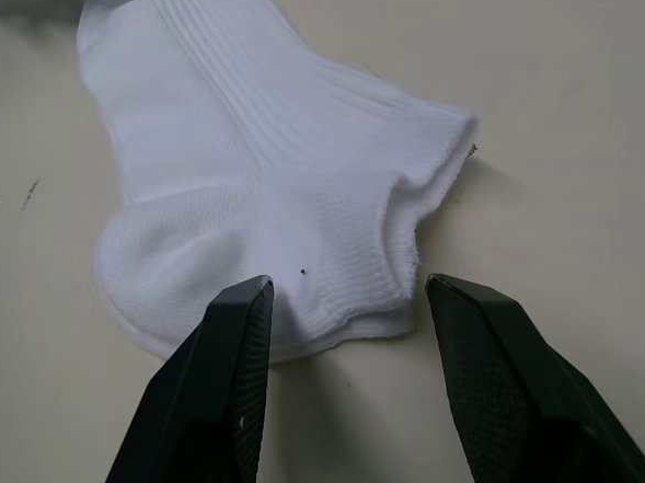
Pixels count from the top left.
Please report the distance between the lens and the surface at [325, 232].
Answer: 10.1 centimeters
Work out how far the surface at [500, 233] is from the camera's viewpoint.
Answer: 10.1 centimeters
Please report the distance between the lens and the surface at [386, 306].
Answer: 9.2 centimeters
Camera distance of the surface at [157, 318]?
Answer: 10.6 centimeters
